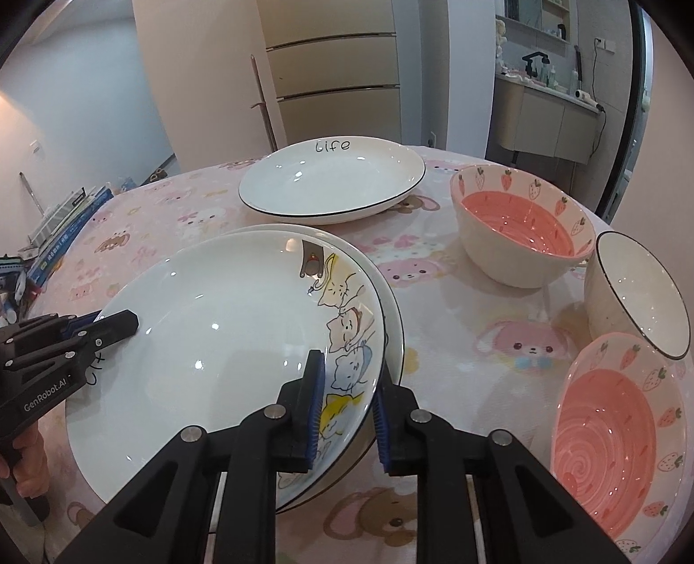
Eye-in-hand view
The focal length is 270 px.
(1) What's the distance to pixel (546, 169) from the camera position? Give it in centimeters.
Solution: 160.9cm.
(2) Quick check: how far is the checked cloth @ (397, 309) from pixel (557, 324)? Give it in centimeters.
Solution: Can't see any checked cloth.
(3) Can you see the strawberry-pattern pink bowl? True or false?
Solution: True.
